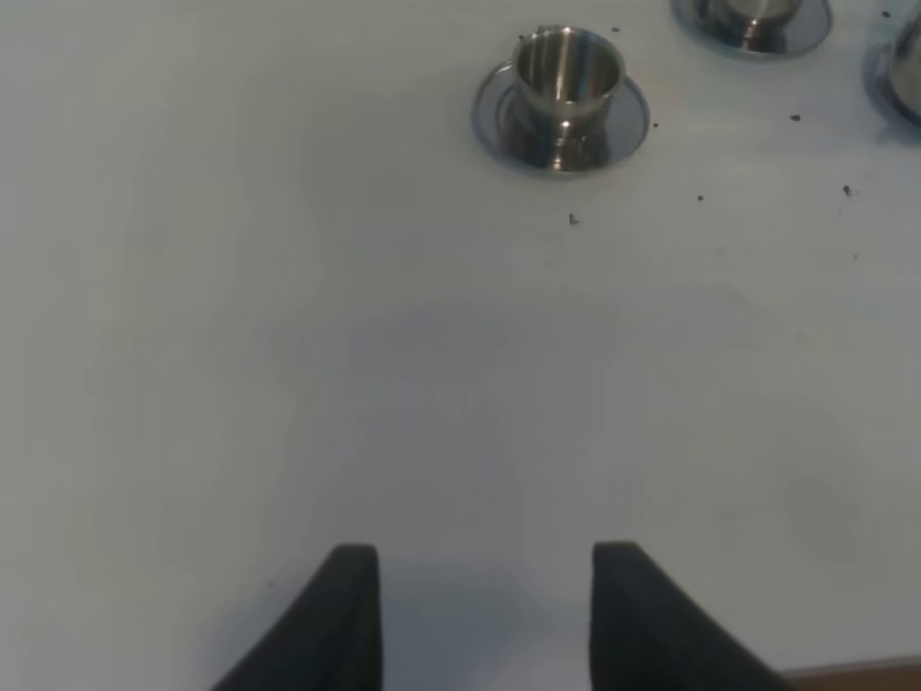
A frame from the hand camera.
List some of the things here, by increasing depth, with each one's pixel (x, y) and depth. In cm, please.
1. stainless steel cup: [567, 78]; 50.2 cm
2. metal saucer: [626, 124]; 50.6 cm
3. metal saucer: [808, 28]; 55.8 cm

